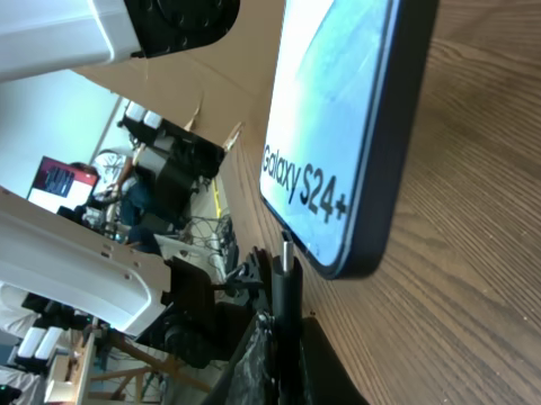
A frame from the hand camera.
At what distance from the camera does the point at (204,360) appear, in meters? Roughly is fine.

Around 0.37 meters.

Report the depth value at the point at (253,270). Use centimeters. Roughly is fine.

Depth: 52 centimeters.

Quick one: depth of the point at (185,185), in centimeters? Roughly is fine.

I'd estimate 366 centimeters.

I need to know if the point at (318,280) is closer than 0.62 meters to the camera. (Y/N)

Y.

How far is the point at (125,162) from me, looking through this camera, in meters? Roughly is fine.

Maybe 3.60 meters.

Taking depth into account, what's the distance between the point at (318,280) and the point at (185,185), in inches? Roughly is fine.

The distance is about 132 inches.

